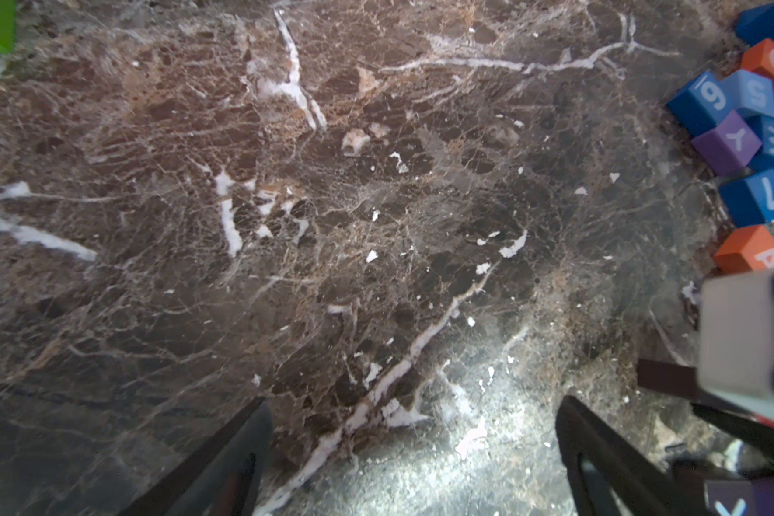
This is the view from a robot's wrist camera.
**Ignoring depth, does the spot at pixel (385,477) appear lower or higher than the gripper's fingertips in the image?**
lower

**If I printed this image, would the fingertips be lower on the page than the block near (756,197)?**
yes

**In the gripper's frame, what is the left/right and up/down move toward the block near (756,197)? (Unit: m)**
right 0.218 meters; up 0.030 meters

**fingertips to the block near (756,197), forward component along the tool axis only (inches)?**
4.6 inches

